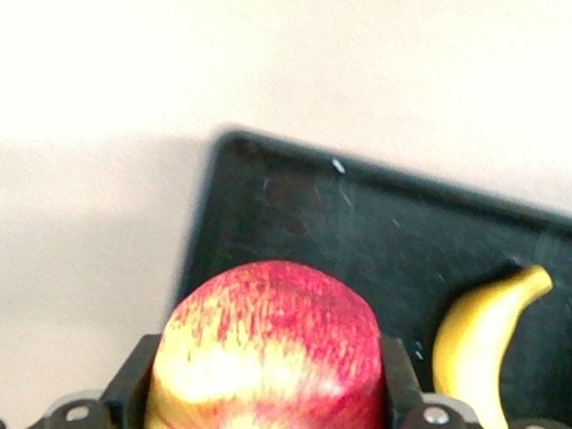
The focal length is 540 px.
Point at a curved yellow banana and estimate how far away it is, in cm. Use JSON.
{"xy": [476, 329], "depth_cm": 33.6}
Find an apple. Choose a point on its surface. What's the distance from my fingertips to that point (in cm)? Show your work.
Where the fingertips would meet: at (270, 380), depth ≈ 16.4 cm
Apple: at (267, 413), depth ≈ 12.5 cm
Ahead = object depth − fingertip depth = 12.5 − 16.4 = -3.9 cm
Right of the fingertips ≈ 0.2 cm
Down from the fingertips ≈ -0.7 cm
Straight-line distance = √(ahead² + right² + down²) = √((-3.9)² + 0.2² + (-0.7)²) = 4.0 cm
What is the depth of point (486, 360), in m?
0.335
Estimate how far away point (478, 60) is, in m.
0.356
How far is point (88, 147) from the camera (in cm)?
35.9
